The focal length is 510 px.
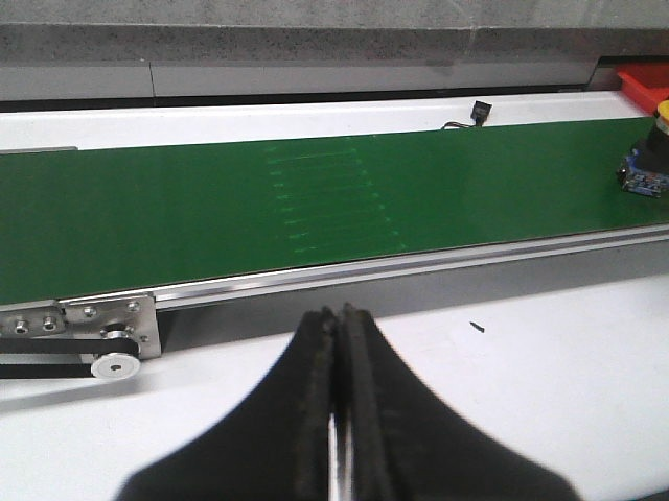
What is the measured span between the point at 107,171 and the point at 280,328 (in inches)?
7.00

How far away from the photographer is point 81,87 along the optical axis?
55.6 cm

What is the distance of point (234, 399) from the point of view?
0.35 metres

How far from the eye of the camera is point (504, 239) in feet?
1.27

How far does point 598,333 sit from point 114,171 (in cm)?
40.5

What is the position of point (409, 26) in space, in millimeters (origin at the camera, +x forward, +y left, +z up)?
(599, -86, 234)

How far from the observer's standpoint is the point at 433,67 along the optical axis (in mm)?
654

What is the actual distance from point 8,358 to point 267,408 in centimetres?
29.9

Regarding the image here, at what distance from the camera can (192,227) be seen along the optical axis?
36.0 centimetres

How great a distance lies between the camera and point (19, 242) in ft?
1.09

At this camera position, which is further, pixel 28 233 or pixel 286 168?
pixel 286 168

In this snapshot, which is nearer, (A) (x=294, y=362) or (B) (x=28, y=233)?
(A) (x=294, y=362)

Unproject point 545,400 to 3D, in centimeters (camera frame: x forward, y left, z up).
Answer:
(37.2, -15.1, -12.5)

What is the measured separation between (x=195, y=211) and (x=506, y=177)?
261 mm

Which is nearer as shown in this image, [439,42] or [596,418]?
[596,418]

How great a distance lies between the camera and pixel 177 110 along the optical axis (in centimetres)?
58.6

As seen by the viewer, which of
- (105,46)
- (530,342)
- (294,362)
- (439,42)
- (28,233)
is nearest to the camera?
(294,362)

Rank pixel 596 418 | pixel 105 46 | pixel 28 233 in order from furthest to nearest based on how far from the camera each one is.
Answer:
pixel 105 46 > pixel 596 418 > pixel 28 233

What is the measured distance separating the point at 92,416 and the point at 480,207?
314mm

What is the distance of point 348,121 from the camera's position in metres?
0.61

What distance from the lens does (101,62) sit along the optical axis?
1.755 feet

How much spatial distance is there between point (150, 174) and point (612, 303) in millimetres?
401

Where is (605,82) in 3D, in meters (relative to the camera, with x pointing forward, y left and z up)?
(0.744, -0.389, 0.208)
